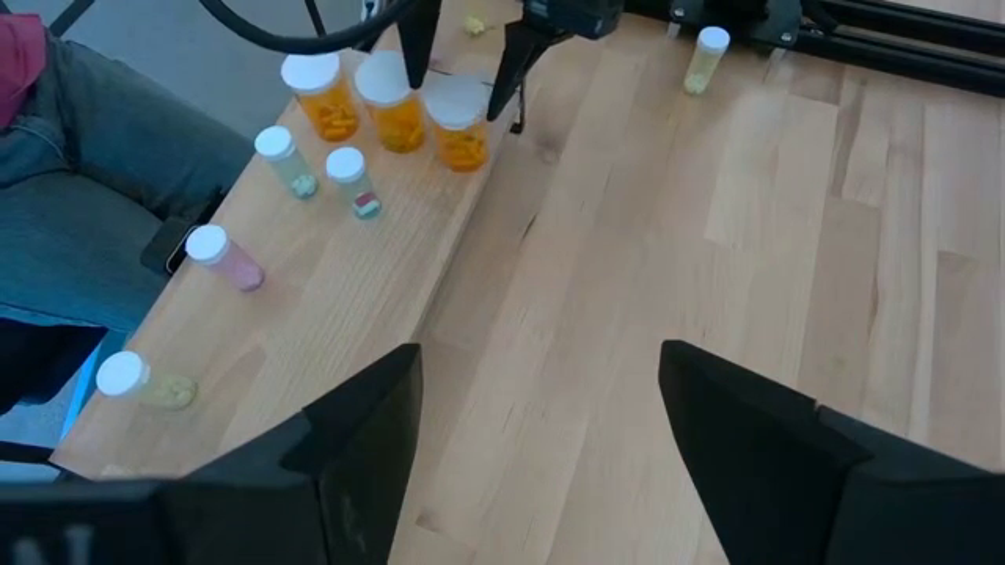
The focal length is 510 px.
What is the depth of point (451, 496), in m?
0.365
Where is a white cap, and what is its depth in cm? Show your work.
Position in the image: (123, 374)
Opposite edges: (98, 385), (144, 362)
Size in the image = √((144 − 98)² + (385 − 362)²) = 51 px
Actual size ≈ 2.9 cm
Distance from the camera = focal length × actual size / size in the image = 510 × 2.9 / 51 = 29.0 cm
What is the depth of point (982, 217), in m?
0.438
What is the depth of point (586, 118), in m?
0.498
